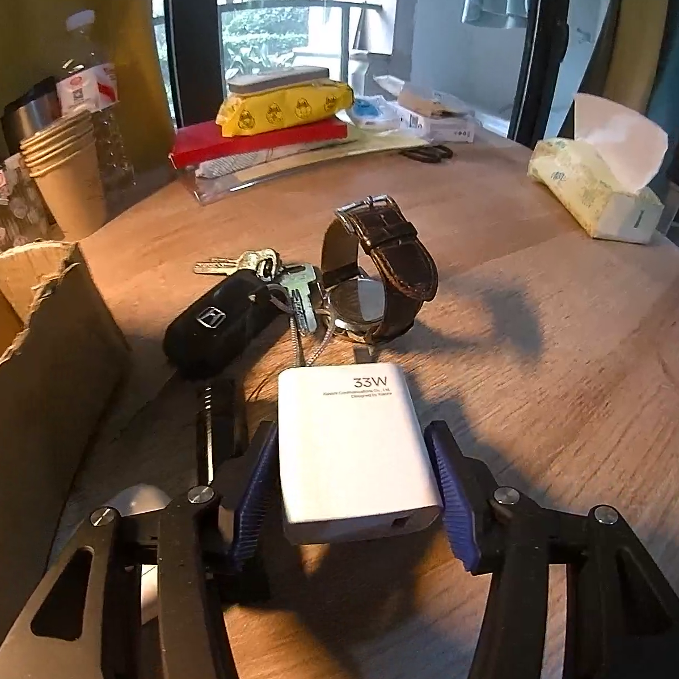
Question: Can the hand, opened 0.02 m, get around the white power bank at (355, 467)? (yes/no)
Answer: no

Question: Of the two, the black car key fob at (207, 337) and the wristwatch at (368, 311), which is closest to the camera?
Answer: the black car key fob

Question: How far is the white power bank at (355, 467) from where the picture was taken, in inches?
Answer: approximately 3.8 in

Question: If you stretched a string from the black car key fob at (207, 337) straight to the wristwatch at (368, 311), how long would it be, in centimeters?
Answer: approximately 7.9 cm

